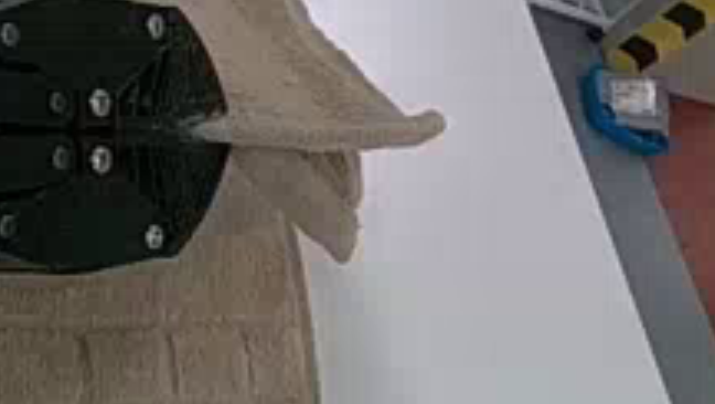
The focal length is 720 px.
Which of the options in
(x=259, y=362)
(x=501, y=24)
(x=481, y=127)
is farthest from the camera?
(x=501, y=24)

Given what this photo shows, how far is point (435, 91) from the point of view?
443mm

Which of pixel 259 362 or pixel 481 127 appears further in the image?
pixel 481 127

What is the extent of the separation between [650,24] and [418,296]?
6.956ft

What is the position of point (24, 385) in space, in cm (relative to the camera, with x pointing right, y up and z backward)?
(-10.4, -5.7, -25.4)

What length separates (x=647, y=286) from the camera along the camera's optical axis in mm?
1940

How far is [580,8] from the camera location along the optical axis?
2.240m

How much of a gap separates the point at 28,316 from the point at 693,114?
275.9 cm

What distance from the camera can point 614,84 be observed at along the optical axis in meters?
2.097

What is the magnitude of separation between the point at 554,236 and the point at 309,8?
0.204 meters

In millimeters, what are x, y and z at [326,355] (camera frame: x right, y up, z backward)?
(-12, -66, -326)

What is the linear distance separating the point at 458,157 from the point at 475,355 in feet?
0.392

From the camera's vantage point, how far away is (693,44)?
2.236m

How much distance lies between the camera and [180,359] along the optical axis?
284 millimetres

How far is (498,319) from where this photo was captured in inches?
15.35

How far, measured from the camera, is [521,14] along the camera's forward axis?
0.539 m

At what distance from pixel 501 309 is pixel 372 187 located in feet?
0.323

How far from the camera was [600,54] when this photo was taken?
232.9 centimetres

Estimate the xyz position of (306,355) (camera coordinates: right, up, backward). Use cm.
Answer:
(-2.0, -6.2, -30.9)

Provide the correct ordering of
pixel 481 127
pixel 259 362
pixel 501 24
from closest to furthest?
pixel 259 362, pixel 481 127, pixel 501 24

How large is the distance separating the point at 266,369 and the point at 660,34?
2228 mm

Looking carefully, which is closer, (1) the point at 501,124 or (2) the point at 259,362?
(2) the point at 259,362
